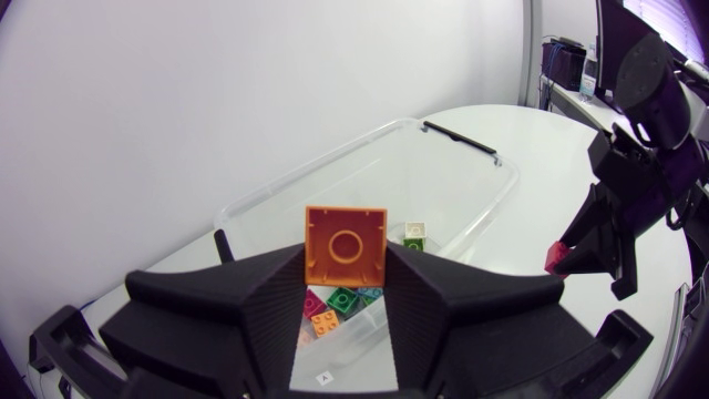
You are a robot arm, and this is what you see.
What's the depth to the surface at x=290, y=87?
468 mm.
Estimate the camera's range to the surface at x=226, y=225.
229 mm.
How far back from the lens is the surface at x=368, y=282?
96 mm.
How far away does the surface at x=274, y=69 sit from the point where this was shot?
431 mm.
